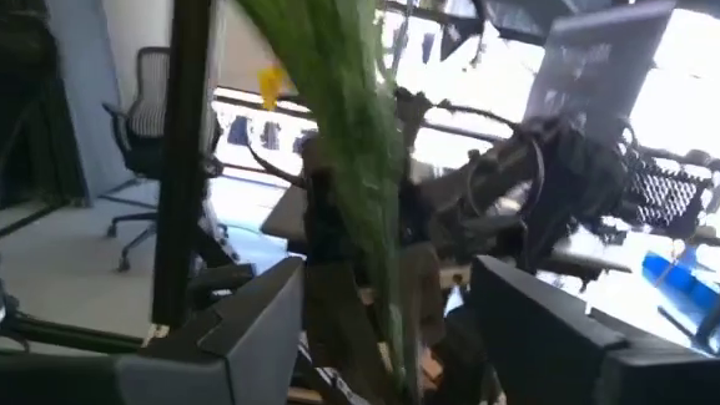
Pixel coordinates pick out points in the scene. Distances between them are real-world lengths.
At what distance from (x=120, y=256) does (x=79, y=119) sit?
99.5cm

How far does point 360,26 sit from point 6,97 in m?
0.442

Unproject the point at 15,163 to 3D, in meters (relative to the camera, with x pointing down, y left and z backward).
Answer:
(-0.248, 2.210, -2.551)

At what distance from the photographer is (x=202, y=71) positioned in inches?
14.10

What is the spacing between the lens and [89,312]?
1.792m

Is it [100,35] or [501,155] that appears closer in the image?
[501,155]

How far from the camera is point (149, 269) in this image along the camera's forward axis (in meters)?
2.194

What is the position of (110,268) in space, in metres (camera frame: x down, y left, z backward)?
(0.354, 1.337, -2.141)

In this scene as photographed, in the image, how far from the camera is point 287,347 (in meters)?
0.087

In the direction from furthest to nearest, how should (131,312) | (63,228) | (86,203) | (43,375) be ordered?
(86,203) → (63,228) → (131,312) → (43,375)

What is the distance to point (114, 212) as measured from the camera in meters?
2.750

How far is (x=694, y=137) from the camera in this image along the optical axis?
3064 mm

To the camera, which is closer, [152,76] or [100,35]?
[152,76]

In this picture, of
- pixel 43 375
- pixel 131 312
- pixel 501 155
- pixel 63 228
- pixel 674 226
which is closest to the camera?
pixel 43 375

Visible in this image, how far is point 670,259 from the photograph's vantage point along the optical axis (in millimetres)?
3588

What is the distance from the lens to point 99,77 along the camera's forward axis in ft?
8.937

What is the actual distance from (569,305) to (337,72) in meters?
0.101

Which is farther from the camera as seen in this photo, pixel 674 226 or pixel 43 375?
pixel 674 226

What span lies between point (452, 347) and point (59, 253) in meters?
2.452

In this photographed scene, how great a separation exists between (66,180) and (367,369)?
3232mm

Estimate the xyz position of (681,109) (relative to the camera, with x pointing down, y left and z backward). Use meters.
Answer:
(-0.695, -2.389, -3.004)

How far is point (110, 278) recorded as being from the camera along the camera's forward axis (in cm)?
205.9

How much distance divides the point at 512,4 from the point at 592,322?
3644 millimetres
